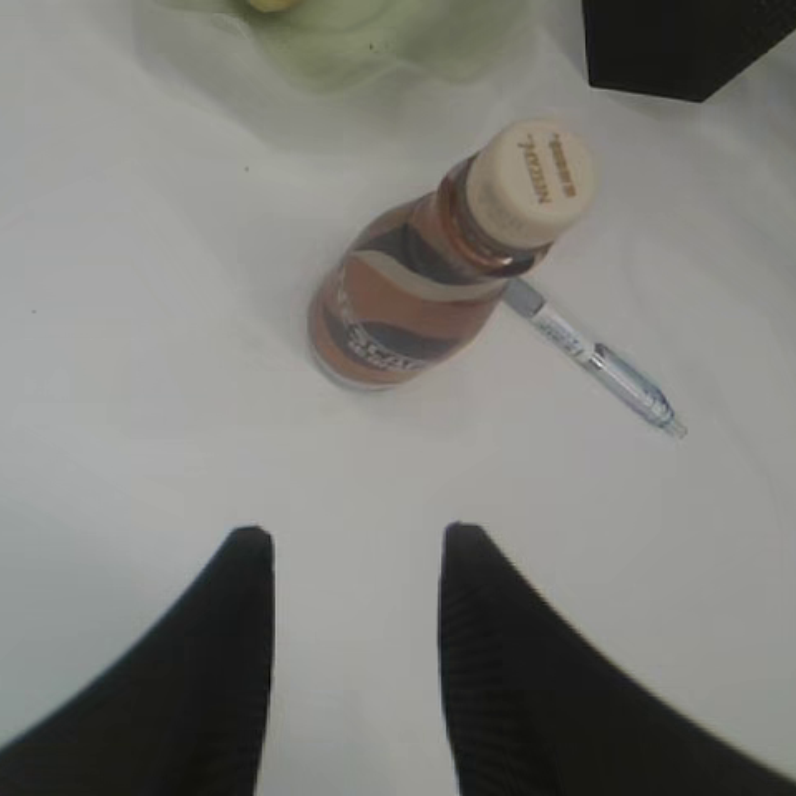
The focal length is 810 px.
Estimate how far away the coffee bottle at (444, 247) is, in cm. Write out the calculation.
Physical span ~ 4.4 cm
Edges: (403, 206), (498, 301)
Span in pixels = sqrt((498 - 403)**2 + (301 - 206)**2) = 134 px
Distance = focal length * physical span / span in pixels = 810 * 4.4 / 134 = 26.6 cm
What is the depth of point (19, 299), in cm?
33.1
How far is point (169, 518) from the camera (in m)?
0.33
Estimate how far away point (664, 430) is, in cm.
40.3
